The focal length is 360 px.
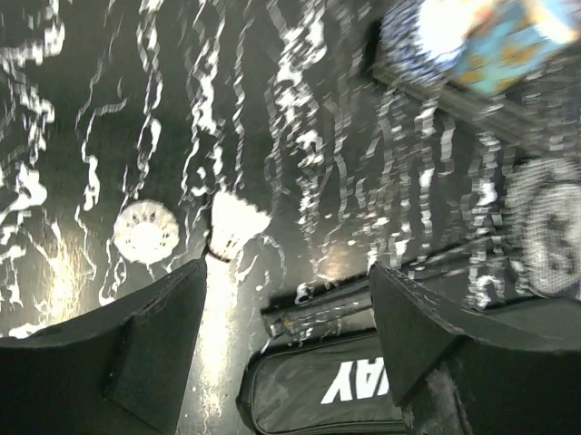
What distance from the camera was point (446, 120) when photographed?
0.528m

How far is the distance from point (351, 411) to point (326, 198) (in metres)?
0.281

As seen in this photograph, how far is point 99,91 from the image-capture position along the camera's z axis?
0.360 meters

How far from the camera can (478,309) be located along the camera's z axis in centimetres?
55.4

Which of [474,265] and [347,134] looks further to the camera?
[474,265]

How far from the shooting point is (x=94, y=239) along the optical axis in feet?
1.177

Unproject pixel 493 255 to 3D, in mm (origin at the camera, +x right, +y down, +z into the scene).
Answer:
(324, 55, 565)

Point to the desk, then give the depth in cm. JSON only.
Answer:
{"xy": [91, 109], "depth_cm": 35.7}

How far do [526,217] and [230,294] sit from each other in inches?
19.34

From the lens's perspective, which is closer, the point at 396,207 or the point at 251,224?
the point at 251,224

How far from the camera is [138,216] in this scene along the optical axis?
0.353 m

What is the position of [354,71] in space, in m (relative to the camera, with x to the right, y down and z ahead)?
(0.083, -0.200, 0.470)

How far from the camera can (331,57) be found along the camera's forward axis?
457 mm

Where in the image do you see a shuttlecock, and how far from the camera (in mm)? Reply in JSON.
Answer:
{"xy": [238, 222], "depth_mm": 371}

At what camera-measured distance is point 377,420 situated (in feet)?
1.565

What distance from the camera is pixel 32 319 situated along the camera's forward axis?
0.339 metres

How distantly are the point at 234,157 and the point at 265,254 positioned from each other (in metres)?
0.120

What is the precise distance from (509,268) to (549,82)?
337 mm

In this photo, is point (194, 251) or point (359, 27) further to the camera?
point (359, 27)
